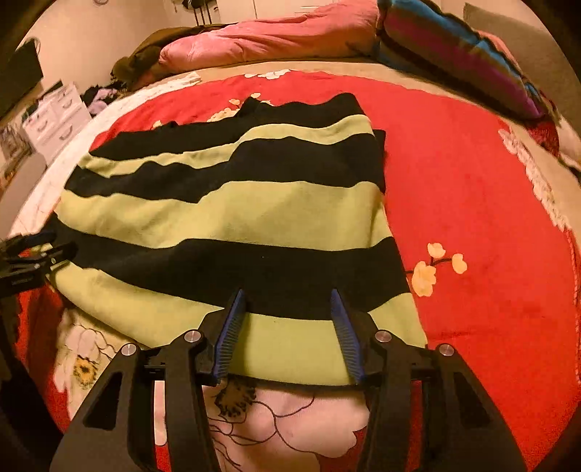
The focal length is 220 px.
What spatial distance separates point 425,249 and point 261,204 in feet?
0.385

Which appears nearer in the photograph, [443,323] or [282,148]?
[443,323]

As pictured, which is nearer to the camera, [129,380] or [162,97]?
[129,380]

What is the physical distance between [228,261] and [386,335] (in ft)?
0.286

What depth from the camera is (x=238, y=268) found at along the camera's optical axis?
11.8cm

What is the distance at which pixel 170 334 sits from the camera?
0.102 m

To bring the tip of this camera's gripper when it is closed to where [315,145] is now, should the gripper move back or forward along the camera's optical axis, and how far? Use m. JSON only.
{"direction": "forward", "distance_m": 0.020}

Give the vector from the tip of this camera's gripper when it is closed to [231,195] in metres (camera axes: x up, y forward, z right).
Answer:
(0.064, 0.005, -0.037)

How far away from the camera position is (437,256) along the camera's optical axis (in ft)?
0.436

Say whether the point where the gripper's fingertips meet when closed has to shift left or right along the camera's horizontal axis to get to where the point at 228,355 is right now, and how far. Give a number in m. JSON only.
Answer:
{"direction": "left", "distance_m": 0.025}

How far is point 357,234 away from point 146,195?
16.7 centimetres

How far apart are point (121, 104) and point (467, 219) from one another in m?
1.067

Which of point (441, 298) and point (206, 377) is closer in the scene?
point (206, 377)

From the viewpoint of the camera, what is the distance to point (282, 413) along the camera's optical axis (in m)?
0.089

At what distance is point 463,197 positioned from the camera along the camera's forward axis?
0.159m

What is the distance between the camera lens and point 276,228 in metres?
0.124

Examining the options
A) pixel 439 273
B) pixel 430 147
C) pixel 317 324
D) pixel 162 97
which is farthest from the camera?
pixel 162 97

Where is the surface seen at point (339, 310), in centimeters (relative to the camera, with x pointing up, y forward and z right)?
(-3.3, 9.6, 2.3)

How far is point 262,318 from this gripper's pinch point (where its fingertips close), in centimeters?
2.7

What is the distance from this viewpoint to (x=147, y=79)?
0.697 m

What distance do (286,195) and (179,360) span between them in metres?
0.103

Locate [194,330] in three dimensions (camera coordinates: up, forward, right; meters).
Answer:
(-0.036, 0.077, -0.037)

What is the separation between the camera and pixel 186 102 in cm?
33.3

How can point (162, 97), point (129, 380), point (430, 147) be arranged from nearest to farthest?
point (129, 380), point (430, 147), point (162, 97)

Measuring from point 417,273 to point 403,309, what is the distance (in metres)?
0.044

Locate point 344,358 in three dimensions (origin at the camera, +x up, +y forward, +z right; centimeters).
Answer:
(-5.3, 8.6, 2.5)

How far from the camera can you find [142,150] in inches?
8.17
